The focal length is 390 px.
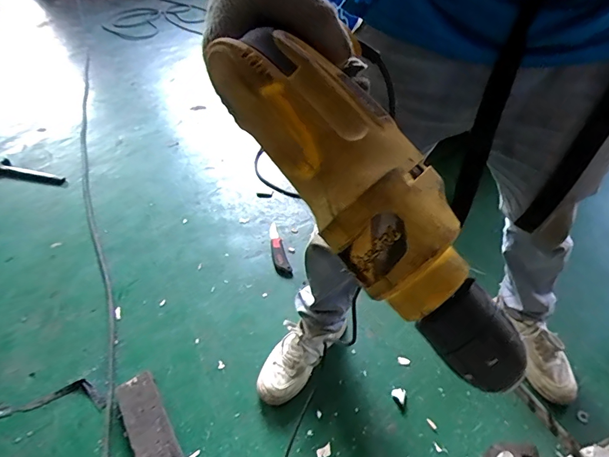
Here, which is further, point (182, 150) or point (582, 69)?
point (182, 150)

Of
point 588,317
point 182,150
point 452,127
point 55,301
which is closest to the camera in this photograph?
point 452,127

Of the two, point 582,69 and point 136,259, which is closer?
point 582,69

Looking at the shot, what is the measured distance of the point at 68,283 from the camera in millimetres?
1270

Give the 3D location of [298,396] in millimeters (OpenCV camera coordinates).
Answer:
(-9, 376, 928)

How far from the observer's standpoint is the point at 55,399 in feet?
3.352

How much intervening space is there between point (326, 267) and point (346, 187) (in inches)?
26.40

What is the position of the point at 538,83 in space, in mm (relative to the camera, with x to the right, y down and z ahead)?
(288, -178, 443)

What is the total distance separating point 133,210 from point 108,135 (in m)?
0.665

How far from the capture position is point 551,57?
388 millimetres

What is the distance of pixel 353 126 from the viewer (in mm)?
186

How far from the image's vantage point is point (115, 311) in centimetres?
116.9

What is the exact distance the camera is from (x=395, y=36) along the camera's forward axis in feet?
1.462

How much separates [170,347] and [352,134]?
39.35 inches

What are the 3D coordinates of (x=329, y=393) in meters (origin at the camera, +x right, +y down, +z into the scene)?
(0.062, 0.374, 0.927)

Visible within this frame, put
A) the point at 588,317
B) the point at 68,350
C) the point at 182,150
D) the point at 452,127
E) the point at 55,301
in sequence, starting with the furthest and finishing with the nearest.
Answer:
the point at 182,150 > the point at 55,301 > the point at 68,350 > the point at 588,317 > the point at 452,127

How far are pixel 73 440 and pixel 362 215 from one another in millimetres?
1056

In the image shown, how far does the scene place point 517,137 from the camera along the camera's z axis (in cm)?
48.8

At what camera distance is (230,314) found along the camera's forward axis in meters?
1.095

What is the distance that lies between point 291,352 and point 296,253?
341 mm

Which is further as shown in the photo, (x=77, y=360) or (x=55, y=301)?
(x=55, y=301)

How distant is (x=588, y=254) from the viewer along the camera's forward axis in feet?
3.882

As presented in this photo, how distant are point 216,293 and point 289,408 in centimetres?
38.3
